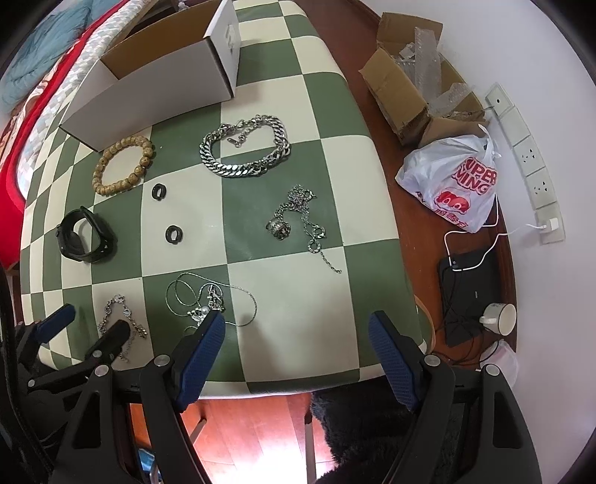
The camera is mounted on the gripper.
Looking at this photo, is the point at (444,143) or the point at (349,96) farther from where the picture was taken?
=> the point at (444,143)
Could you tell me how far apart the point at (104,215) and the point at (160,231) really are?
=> approximately 0.084 m
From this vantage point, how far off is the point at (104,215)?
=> approximately 0.162 m
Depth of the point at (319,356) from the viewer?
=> approximately 0.137 m
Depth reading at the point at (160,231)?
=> approximately 0.155 m
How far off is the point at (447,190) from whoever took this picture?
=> approximately 0.463 m
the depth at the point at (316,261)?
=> approximately 0.145 m
